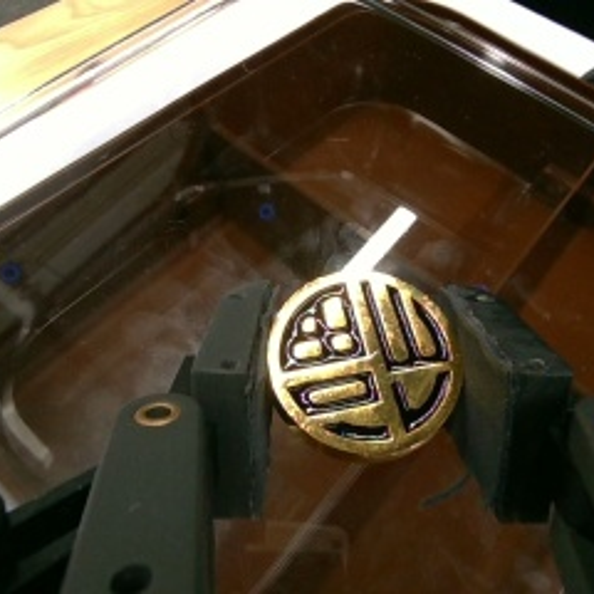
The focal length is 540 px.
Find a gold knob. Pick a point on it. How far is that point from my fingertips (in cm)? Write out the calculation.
Where the fingertips would meet: pixel (358, 327), depth ≈ 11.2 cm
Gold knob: pixel (362, 367), depth ≈ 8.5 cm
Ahead = object depth - fingertip depth = 8.5 - 11.2 = -2.7 cm
Right of the fingertips ≈ -0.2 cm
Down from the fingertips ≈ 0.5 cm
Total distance = √(ahead² + right² + down²) = √((-2.7)² + (-0.2)² + 0.5²) = 2.8 cm
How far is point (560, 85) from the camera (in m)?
0.232
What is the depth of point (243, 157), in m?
0.203
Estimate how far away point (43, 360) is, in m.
0.199
